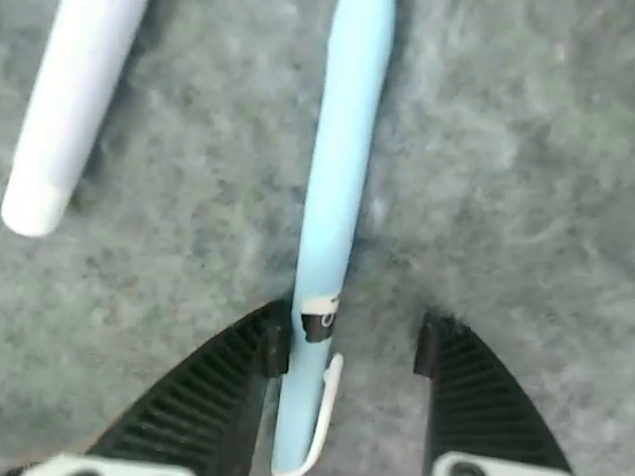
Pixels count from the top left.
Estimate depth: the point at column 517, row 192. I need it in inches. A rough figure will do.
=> 4 inches
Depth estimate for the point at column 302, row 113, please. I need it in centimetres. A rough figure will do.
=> 10 centimetres
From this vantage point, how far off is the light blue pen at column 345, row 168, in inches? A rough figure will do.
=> 4 inches
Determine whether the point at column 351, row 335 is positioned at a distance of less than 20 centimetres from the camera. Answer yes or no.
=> Yes
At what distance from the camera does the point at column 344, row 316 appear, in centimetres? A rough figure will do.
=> 12 centimetres
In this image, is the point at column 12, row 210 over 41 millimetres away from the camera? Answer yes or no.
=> Yes
